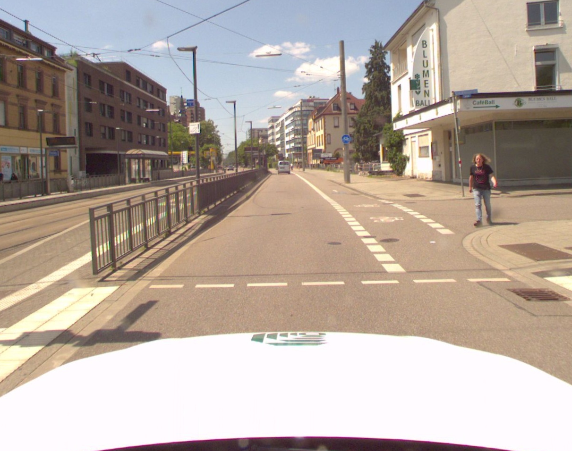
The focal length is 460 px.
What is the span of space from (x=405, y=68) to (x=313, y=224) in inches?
941

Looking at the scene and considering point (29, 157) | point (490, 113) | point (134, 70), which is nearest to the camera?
point (490, 113)

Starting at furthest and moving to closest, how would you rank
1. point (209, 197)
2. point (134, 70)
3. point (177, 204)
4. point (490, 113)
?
point (134, 70) → point (490, 113) → point (209, 197) → point (177, 204)

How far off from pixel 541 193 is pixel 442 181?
27.8ft

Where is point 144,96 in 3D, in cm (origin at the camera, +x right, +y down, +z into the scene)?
(-2401, -2148, 7507)

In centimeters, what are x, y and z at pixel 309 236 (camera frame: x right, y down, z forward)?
(46, 19, 914)

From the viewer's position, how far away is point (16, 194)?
23.1m

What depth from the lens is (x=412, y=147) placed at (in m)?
30.6

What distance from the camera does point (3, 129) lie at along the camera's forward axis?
37.3 metres

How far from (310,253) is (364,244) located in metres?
1.22

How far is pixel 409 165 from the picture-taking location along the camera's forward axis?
31425mm

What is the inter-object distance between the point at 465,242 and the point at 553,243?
138 cm

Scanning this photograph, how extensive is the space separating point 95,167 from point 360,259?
64.8 m

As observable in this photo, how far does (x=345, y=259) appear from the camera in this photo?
714 centimetres

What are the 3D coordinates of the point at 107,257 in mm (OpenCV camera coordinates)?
(-2529, 433, 6599)

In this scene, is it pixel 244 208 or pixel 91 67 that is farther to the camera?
pixel 91 67

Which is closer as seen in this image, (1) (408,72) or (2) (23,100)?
(1) (408,72)

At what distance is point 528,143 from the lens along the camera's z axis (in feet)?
61.1

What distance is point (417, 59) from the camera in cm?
2458

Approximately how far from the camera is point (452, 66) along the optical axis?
24051 millimetres

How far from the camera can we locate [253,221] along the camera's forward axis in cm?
1171

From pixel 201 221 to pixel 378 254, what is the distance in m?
4.94

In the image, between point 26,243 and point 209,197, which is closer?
point 26,243
